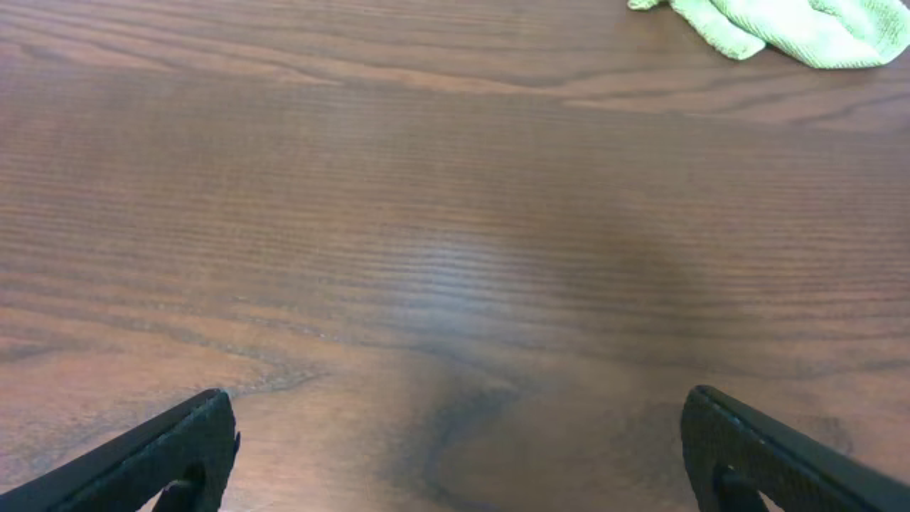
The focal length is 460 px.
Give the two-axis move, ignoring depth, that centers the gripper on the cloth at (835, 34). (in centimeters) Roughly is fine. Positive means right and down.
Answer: [25, -8]
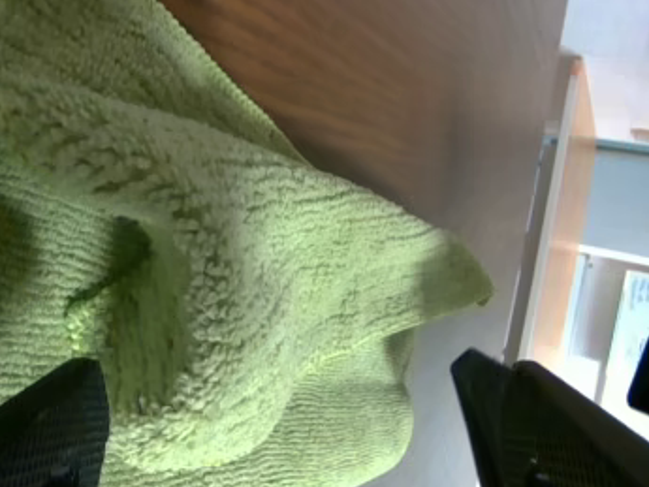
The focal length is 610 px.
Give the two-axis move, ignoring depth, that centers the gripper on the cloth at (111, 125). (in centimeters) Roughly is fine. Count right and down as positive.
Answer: [-3, -4]
